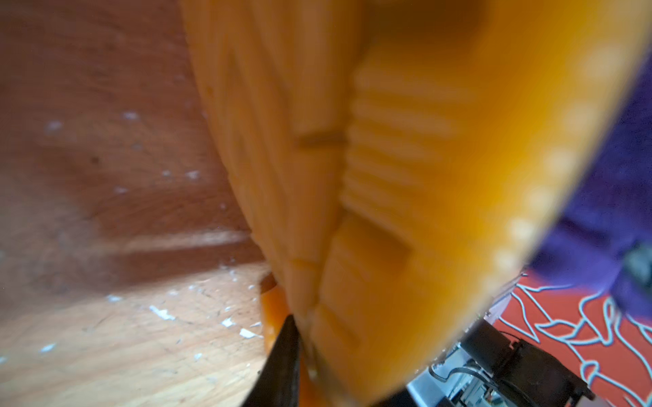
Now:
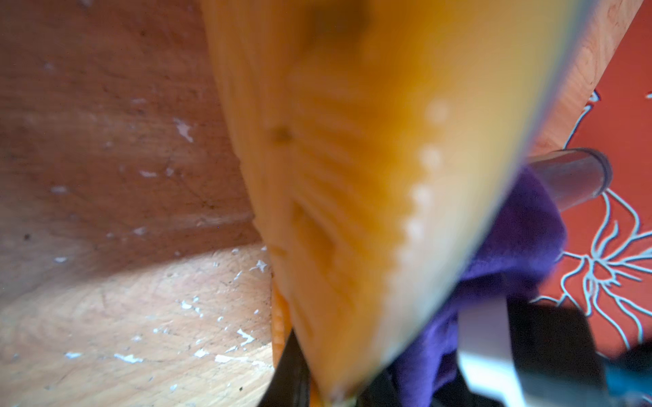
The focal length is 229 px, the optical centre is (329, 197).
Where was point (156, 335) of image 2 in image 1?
[190, 293]
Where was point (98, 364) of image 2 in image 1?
[134, 314]
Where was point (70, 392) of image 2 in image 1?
[104, 340]
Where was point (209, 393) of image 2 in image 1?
[229, 370]
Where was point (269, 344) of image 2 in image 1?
hidden
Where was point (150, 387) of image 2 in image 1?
[177, 351]
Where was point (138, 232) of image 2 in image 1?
[192, 175]
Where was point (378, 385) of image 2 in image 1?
on the gripper
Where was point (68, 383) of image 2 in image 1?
[104, 329]
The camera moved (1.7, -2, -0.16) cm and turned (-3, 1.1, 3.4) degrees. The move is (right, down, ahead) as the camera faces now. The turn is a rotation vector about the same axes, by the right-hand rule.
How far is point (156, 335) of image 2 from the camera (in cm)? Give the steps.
Same point in image 1: (190, 293)
Lens distortion: small, but non-square pixels can throw off triangulation
Estimated depth: about 10.0 cm
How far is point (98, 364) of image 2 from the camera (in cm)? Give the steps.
Same point in image 1: (134, 314)
Lens distortion: small, but non-square pixels can throw off triangulation
Estimated depth: about 9.1 cm
